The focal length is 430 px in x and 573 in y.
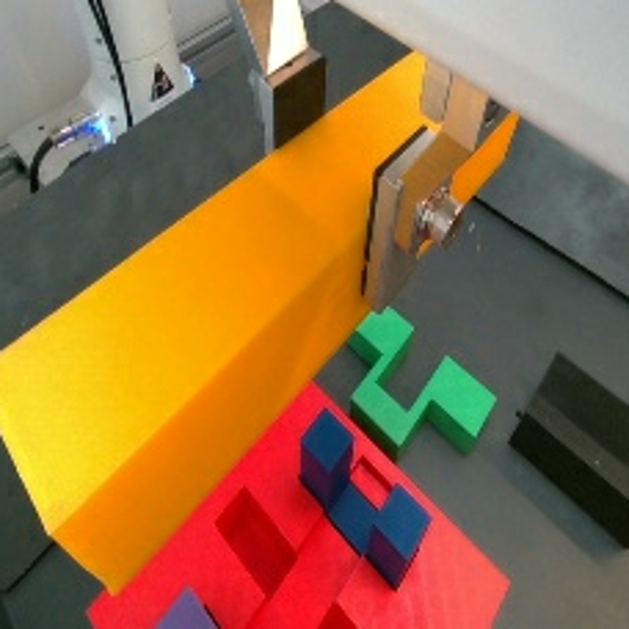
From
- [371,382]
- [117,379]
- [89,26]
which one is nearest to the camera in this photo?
[117,379]

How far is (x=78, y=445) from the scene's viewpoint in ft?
0.308

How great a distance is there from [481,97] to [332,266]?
0.050m

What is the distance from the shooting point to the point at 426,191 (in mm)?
116

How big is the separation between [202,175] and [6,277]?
0.626 feet

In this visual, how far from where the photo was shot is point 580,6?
0.052 metres

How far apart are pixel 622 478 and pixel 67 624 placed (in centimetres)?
52.1

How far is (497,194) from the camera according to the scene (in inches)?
24.02

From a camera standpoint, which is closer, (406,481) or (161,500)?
(161,500)

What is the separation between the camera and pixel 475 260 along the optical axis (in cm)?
57.0

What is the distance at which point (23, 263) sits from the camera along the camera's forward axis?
1.224 feet

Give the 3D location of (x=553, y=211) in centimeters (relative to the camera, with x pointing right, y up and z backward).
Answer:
(31.7, 10.3, -57.5)

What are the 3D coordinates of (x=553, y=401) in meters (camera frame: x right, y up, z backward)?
(0.254, -0.069, -0.458)

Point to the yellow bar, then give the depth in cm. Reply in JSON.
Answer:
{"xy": [227, 326], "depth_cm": 11.2}

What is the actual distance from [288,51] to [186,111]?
1.187 feet

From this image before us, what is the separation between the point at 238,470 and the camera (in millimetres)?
371

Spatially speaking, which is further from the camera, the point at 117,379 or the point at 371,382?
the point at 371,382

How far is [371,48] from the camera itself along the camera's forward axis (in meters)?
0.565
